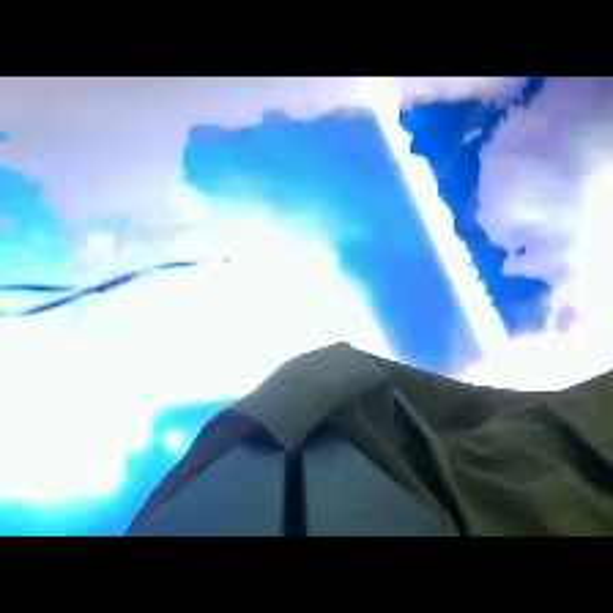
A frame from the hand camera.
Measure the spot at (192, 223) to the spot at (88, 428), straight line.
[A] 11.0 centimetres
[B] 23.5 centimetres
B
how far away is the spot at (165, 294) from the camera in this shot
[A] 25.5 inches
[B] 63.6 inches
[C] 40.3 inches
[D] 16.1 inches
A
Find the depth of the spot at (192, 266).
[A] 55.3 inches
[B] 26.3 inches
B
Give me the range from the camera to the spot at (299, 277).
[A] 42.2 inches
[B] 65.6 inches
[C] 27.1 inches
C
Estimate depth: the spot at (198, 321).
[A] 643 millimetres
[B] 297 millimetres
A
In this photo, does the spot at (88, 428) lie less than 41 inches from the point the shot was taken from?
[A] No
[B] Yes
B
